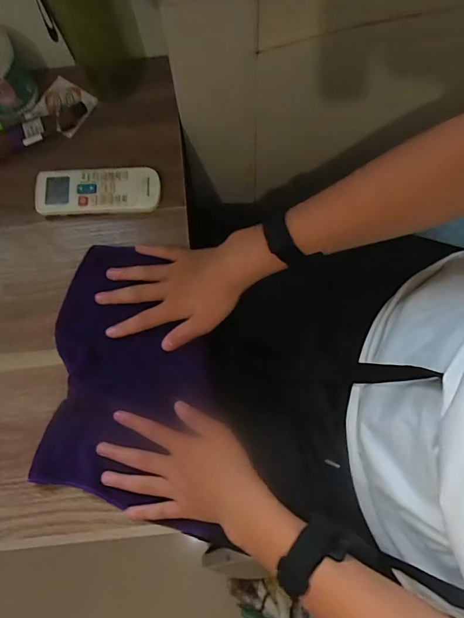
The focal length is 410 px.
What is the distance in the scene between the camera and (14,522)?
17.63 inches

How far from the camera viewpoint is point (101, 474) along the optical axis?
44.6 centimetres

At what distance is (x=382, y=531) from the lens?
1.237 ft

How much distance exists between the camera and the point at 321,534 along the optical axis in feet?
1.246

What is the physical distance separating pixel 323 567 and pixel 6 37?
0.668 m

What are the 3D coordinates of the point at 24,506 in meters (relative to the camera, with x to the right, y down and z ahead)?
(-0.230, 0.220, 0.452)

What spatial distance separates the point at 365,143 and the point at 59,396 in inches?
21.41

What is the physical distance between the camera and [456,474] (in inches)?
10.87

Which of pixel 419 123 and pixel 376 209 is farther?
pixel 419 123

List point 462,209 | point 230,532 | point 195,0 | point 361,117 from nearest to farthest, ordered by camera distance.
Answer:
point 462,209 → point 230,532 → point 195,0 → point 361,117

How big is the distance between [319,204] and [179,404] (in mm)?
258

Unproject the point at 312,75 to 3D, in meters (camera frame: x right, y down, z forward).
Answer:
(0.100, -0.290, 0.505)

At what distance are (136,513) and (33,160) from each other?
44.6 cm

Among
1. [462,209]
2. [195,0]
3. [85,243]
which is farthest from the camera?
[85,243]

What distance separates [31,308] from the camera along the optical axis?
1.616 ft

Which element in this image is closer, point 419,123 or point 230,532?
point 230,532

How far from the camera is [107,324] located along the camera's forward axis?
0.475m

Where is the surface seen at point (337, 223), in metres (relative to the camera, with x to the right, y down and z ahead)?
(0.094, -0.076, 0.362)

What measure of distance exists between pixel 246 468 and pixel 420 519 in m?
0.153

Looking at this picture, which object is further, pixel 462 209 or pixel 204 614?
pixel 204 614

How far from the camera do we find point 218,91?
1.699ft

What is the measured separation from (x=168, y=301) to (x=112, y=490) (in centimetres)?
21.6

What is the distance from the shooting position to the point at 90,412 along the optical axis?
455mm
